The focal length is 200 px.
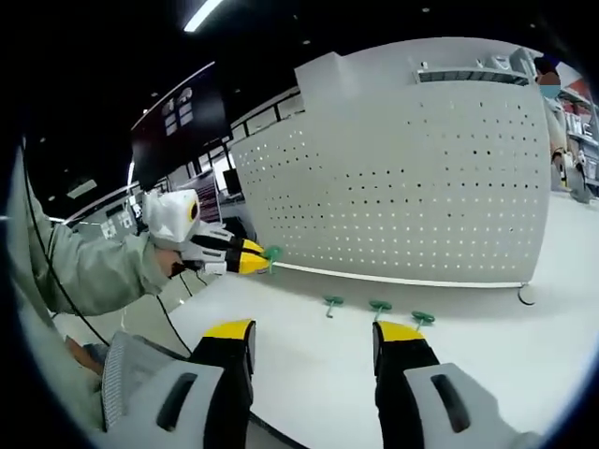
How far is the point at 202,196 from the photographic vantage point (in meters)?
0.76

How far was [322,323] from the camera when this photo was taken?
1.104 ft

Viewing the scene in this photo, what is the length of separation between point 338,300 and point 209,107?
72.4cm

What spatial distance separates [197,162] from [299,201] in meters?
0.64

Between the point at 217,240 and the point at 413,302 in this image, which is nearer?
the point at 217,240

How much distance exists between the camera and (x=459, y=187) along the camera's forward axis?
0.24m

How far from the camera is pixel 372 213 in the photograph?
353 millimetres

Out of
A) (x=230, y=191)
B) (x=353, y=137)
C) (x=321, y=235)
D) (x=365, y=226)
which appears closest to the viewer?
(x=353, y=137)

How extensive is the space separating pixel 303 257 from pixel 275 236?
0.321 feet

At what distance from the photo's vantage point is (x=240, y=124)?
13.924ft

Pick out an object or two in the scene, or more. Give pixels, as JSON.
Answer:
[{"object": "counter", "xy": [487, 337]}]

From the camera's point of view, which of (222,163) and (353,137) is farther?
(222,163)

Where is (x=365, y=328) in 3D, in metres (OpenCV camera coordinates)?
(0.093, 0.168, 0.299)

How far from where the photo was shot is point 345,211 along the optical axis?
0.38 meters

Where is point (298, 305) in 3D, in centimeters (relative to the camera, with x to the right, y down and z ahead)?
(-2.7, 16.0, 40.0)

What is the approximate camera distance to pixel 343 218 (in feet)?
1.28

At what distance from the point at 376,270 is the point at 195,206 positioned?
360 millimetres

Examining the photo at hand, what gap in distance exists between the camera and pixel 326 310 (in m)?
0.37
